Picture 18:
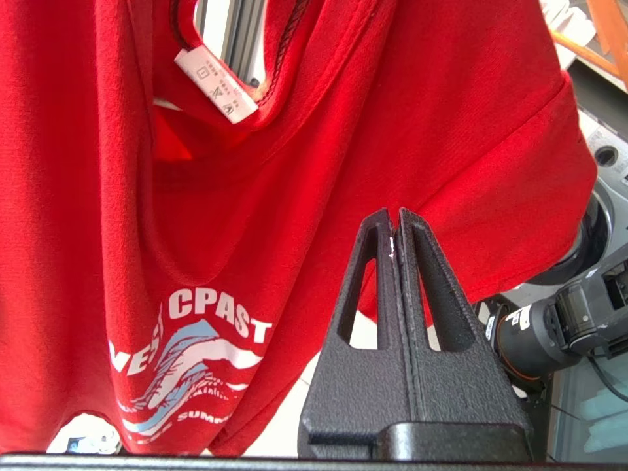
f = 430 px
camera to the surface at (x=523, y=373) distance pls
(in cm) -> 52.9 cm
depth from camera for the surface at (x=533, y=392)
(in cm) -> 53.3 cm
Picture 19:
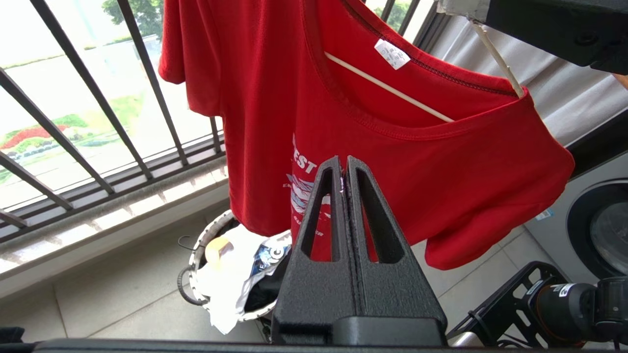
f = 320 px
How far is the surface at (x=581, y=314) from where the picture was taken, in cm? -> 50.2 cm
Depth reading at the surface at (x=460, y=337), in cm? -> 54.7 cm
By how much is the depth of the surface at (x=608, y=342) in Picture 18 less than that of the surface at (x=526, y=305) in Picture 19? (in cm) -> 13.5 cm
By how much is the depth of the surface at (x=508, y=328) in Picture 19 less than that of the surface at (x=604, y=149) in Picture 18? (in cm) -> 31.7 cm
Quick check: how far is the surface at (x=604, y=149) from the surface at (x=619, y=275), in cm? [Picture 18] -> 64.3 cm
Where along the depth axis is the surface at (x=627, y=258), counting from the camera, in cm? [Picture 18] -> 39.3 cm
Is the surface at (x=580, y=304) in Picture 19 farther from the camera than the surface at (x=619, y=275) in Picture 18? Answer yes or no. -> yes
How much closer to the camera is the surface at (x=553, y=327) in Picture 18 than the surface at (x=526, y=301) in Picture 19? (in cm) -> 8.7 cm
